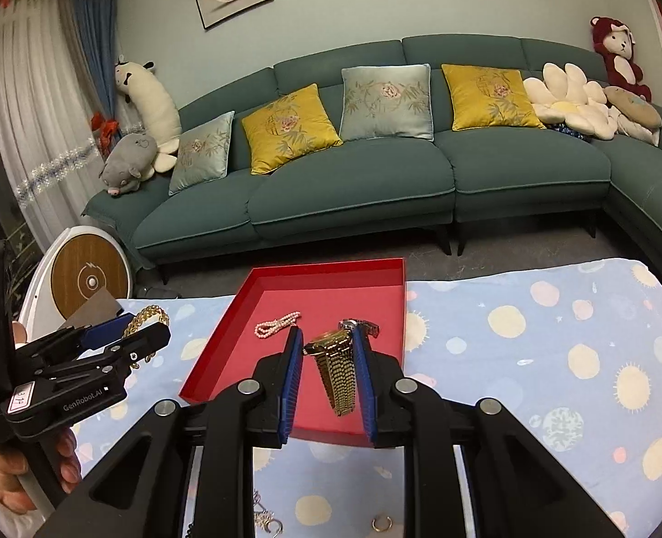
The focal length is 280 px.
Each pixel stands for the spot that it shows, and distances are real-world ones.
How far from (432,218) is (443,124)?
0.514 m

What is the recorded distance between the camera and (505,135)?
0.803 metres

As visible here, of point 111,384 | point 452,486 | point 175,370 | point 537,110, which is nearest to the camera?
point 452,486

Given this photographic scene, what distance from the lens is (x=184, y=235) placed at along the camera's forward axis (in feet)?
3.400

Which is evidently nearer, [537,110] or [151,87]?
[537,110]

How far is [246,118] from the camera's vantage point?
124.8cm

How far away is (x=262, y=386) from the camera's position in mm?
81

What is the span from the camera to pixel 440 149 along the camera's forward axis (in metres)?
0.882

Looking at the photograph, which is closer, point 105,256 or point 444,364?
point 444,364

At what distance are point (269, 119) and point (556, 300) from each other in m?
1.290

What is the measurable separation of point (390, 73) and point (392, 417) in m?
1.313

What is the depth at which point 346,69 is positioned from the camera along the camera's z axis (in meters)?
1.113

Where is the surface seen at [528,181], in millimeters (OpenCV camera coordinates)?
(624, -267, 690)

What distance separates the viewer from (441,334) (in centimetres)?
31.4

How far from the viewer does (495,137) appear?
2.654ft

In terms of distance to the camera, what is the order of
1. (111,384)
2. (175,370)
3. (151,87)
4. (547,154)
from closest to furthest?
1. (111,384)
2. (175,370)
3. (547,154)
4. (151,87)

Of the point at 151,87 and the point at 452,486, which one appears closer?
the point at 452,486

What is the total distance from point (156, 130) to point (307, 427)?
6.387ft

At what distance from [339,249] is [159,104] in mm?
1564

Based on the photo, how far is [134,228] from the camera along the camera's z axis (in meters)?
1.149

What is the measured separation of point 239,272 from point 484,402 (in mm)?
1318

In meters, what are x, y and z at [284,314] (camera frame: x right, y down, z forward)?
(-0.070, 0.067, 0.411)

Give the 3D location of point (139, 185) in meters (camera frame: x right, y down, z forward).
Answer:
(-1.022, -0.438, 1.196)
